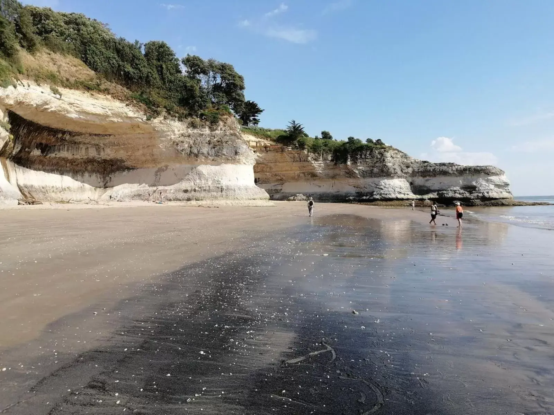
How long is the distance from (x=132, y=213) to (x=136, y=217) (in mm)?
2336

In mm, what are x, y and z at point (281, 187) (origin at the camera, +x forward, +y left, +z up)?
(44000, -624, 2920)

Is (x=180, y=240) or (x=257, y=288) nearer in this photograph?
(x=257, y=288)

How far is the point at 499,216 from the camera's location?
22406 millimetres

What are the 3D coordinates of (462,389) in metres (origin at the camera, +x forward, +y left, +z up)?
(2.35, -1.43, -1.41)

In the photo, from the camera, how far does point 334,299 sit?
4.41 meters

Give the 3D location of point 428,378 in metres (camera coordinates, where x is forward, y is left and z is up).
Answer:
(2.51, -1.25, -1.41)

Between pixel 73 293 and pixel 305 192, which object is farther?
pixel 305 192

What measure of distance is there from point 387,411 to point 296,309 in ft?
6.43

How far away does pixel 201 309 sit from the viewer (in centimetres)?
394

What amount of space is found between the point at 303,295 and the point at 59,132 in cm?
2591

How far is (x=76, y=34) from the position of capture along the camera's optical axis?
25141 mm

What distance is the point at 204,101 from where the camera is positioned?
29.0 m

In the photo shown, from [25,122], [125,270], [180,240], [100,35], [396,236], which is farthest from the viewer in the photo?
[100,35]

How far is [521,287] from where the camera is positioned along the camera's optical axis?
4.95 m

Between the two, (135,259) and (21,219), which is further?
(21,219)

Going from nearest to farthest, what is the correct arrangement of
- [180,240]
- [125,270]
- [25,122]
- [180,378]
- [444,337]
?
[180,378], [444,337], [125,270], [180,240], [25,122]

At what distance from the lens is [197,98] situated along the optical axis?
93.6 ft

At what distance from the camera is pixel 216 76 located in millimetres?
44000

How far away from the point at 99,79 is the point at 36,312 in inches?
1012

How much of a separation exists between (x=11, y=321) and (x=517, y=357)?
5.16 m

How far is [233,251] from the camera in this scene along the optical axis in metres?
7.64

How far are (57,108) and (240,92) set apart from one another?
94.9ft
